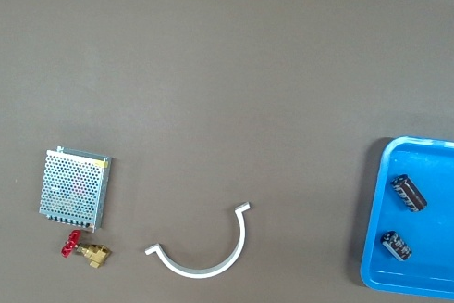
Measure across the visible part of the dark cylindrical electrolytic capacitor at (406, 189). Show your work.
True size: about 6.7 cm
Opposite edges: (397, 177), (421, 209)
Size in the image = sqrt((421 - 397)^2 + (209 - 177)^2) = 40 px
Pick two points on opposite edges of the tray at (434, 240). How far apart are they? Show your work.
True size: about 26.3 cm
Opposite edges: (428, 296), (447, 140)
Size in the image = sqrt((447 - 428)^2 + (296 - 140)^2) = 157 px
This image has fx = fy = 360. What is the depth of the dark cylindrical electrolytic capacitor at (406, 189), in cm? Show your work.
Distance = focal length * true size / size in the image = 360 * 6.7 / 40 = 60.3 cm
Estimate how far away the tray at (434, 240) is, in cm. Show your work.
Distance = focal length * true size / size in the image = 360 * 26.3 / 157 = 60.3 cm
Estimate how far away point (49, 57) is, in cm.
60.7
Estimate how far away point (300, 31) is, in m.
0.59
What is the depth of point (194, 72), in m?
0.60
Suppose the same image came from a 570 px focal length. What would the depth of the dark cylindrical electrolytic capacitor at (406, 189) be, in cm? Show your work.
Distance = focal length * true size / size in the image = 570 * 6.7 / 40 = 95.5 cm
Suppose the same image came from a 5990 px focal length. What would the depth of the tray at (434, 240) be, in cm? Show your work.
Distance = focal length * true size / size in the image = 5990 * 26.3 / 157 = 1003.4 cm
